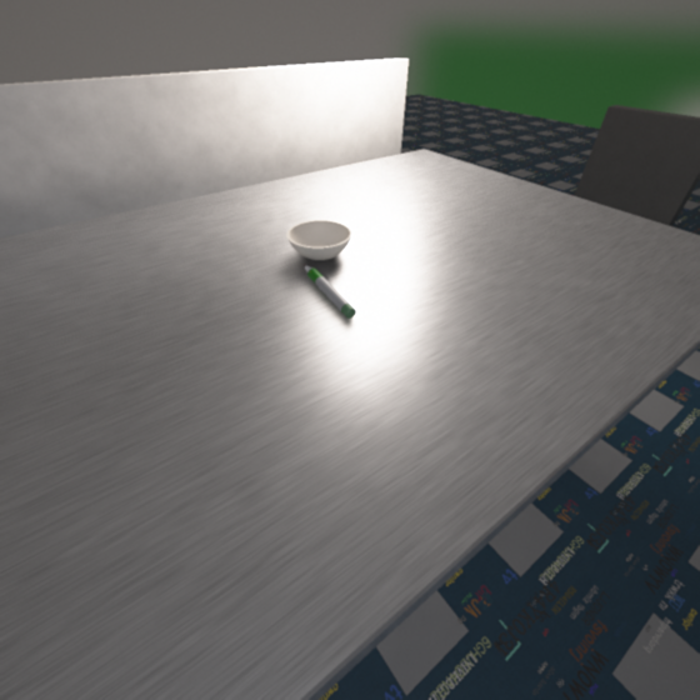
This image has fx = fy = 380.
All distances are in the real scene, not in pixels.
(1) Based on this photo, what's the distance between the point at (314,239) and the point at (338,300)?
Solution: approximately 0.17 m
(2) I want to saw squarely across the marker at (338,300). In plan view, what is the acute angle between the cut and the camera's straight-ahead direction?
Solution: approximately 60 deg
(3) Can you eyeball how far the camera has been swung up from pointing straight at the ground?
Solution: approximately 49 deg
